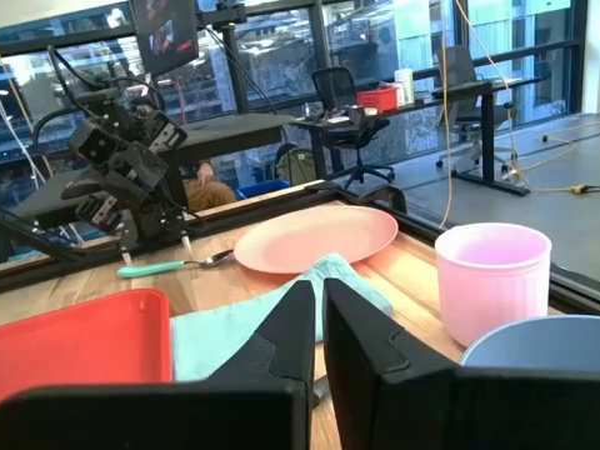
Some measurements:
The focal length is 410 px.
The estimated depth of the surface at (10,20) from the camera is 305.4 cm.
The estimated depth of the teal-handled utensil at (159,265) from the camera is 63.8 cm.
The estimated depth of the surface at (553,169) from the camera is 339.7 cm.
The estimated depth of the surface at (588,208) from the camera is 266.1 cm.
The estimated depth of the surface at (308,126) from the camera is 273.8 cm.
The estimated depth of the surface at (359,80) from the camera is 407.6 cm.
